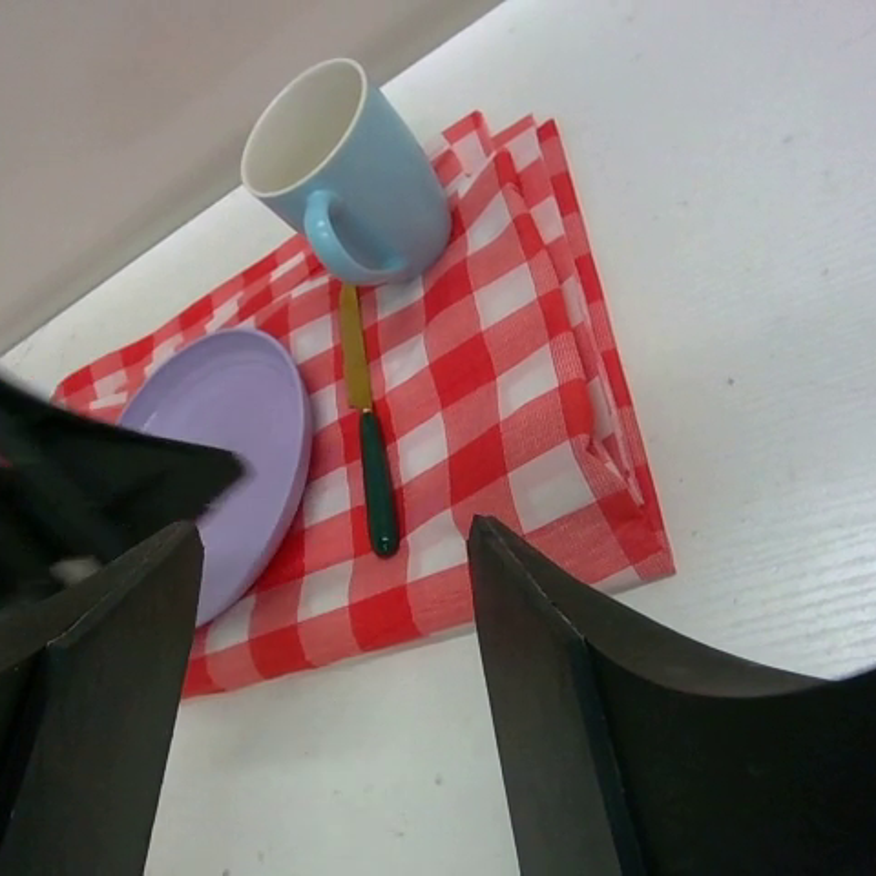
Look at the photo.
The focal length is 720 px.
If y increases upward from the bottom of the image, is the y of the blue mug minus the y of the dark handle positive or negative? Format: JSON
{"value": "positive"}
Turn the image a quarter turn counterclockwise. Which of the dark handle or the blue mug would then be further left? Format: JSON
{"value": "the blue mug"}
